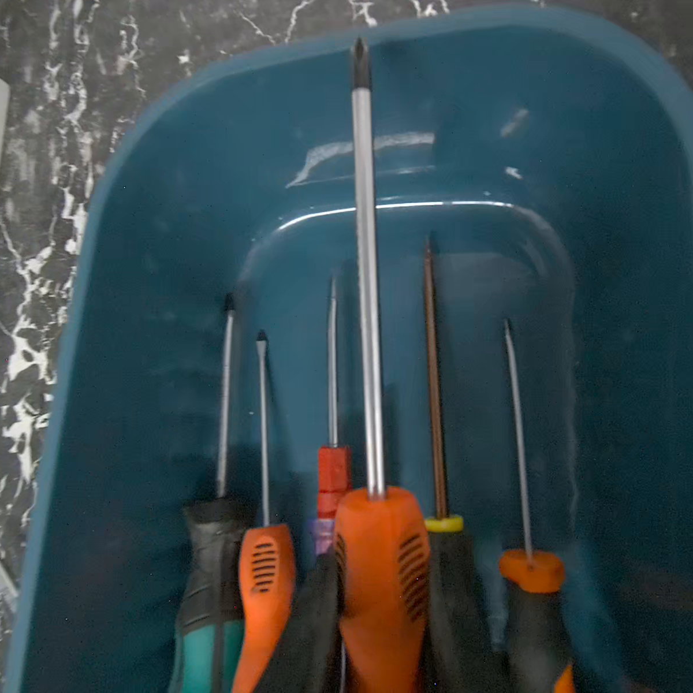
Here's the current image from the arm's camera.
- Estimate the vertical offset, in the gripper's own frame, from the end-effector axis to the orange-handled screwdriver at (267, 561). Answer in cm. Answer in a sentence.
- The gripper's vertical error to the orange-handled screwdriver at (267, 561), expressed in its own frame, is 3.0 cm down.
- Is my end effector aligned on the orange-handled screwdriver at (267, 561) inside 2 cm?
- No.
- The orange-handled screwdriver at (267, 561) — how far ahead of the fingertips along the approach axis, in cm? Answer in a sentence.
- Along the gripper's pointing direction, the orange-handled screwdriver at (267, 561) lies ahead of the fingertips by 2.5 cm.
